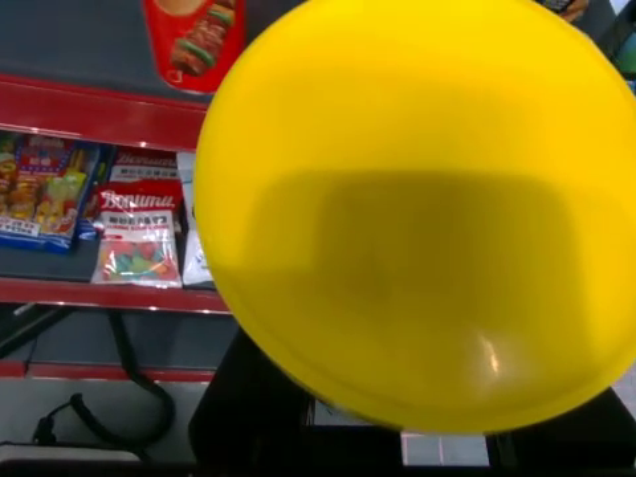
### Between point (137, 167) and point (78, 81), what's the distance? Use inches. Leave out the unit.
17.5

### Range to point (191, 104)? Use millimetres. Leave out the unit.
336

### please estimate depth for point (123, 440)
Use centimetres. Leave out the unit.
103.2

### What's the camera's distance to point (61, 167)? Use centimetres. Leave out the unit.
72.9

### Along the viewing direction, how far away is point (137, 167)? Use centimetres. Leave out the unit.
75.9

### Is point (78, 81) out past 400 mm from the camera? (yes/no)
No.

